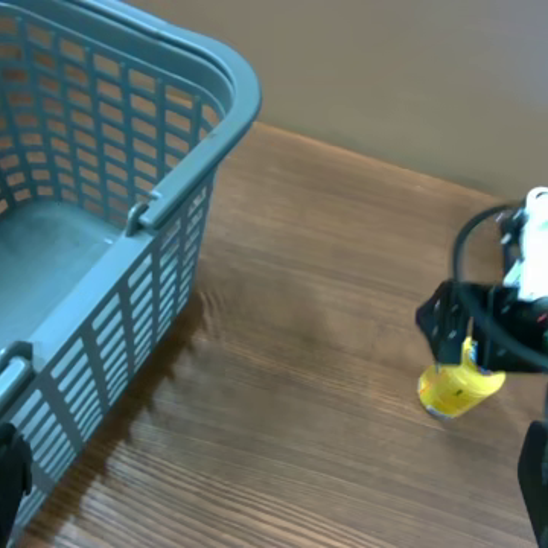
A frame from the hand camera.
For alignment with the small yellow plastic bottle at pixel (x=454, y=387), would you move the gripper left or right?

Right

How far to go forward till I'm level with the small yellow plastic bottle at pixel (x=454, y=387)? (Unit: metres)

Around 0.300 m

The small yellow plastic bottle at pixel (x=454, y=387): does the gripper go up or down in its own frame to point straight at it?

Down

